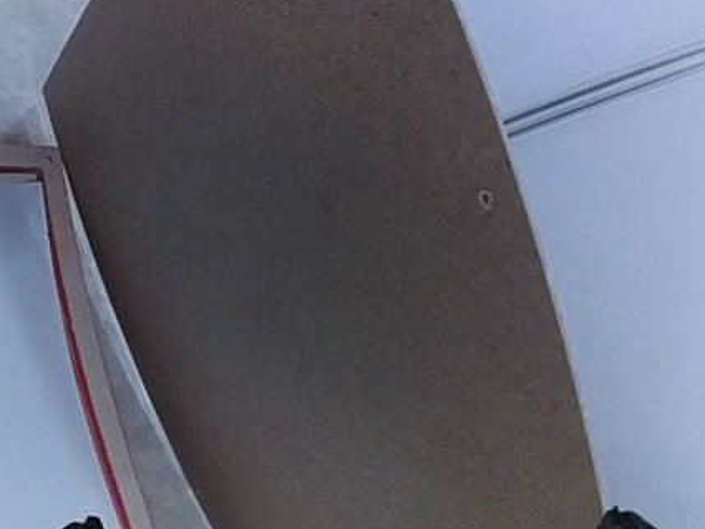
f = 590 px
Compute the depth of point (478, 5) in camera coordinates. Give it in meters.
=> About 0.599 m.
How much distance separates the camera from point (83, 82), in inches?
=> About 11.1 in.
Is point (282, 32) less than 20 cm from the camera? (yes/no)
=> Yes.
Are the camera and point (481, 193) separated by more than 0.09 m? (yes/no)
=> Yes.
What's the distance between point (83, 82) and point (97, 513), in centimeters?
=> About 25.0 cm.
